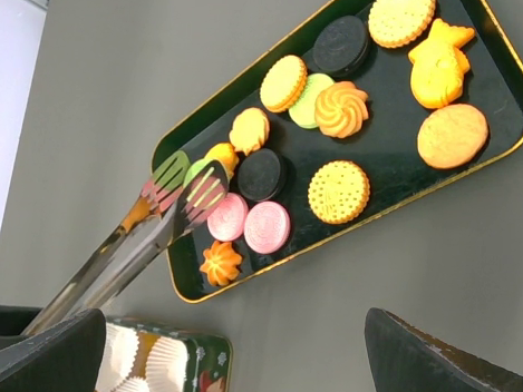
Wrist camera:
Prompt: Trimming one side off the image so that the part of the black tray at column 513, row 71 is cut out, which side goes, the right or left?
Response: right

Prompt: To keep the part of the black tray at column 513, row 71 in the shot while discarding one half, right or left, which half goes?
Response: left

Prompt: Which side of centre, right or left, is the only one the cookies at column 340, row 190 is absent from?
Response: left

